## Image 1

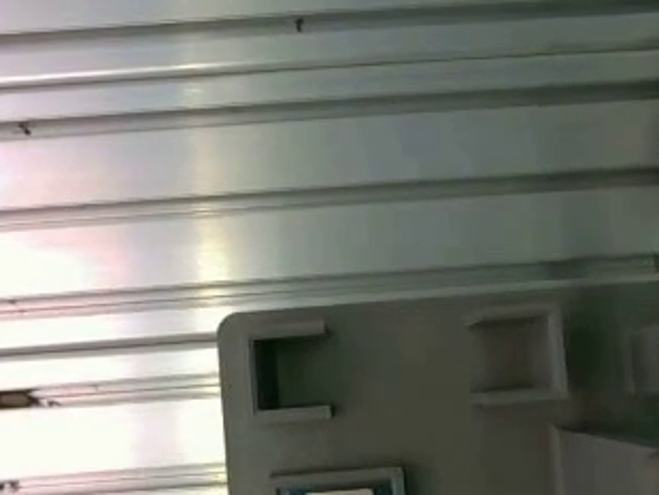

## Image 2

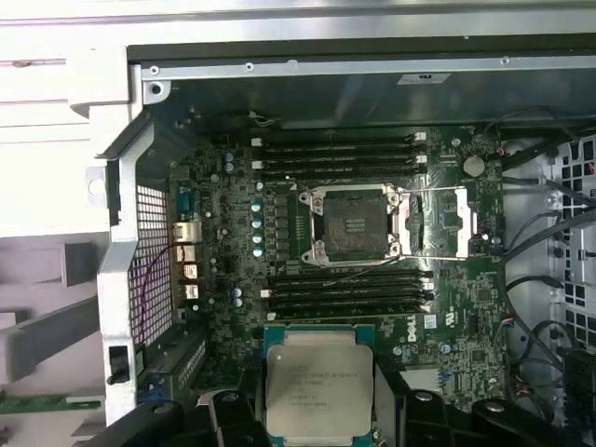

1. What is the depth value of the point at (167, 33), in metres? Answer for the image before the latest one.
0.393 m
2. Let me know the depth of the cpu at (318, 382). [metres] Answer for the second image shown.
0.143 m
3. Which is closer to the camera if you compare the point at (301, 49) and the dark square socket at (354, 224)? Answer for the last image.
the point at (301, 49)
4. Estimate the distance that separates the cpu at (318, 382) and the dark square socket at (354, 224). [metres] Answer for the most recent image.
0.217 m
